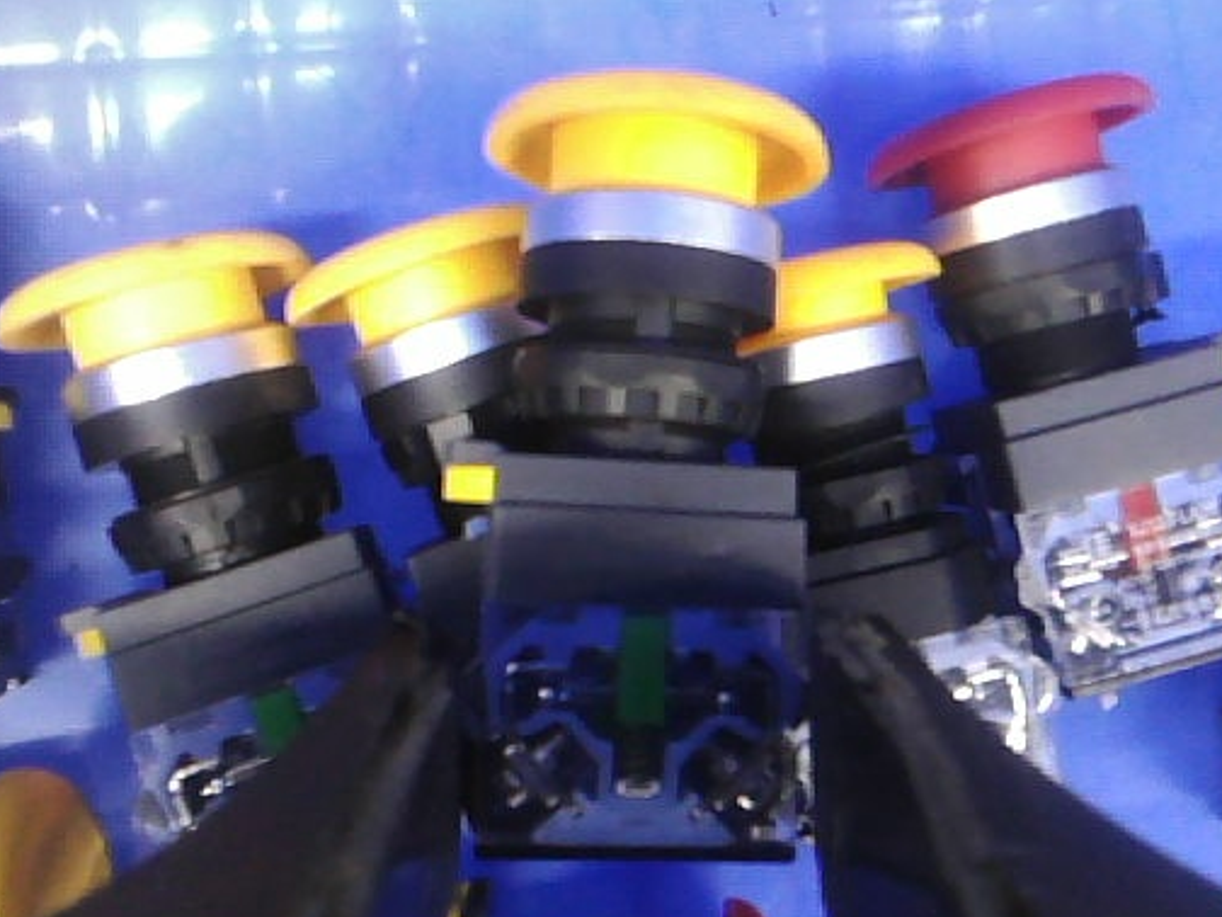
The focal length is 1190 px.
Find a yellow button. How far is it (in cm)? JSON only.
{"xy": [607, 129], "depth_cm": 12.6}
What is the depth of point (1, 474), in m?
0.16
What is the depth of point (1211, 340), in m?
0.16
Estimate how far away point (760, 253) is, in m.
0.13
